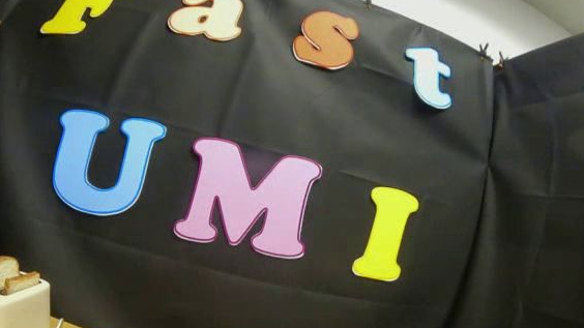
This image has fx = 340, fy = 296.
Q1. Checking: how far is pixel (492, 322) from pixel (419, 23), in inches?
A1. 47in

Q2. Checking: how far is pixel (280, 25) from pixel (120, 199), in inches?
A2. 29in

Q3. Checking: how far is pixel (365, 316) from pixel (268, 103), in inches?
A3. 28in

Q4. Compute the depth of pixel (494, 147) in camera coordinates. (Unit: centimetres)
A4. 104cm

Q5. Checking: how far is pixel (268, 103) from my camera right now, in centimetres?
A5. 91cm

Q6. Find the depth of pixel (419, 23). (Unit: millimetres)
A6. 1115mm

